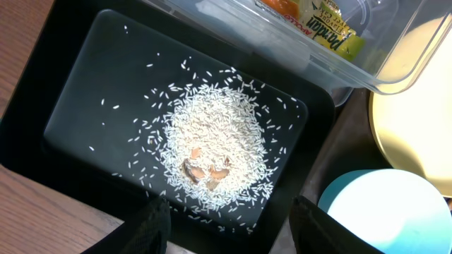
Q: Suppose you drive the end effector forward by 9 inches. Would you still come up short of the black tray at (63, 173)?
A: No
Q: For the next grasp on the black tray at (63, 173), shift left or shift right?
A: left
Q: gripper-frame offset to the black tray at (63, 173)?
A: 6.6 inches left; 2.8 inches down; 4.6 inches forward
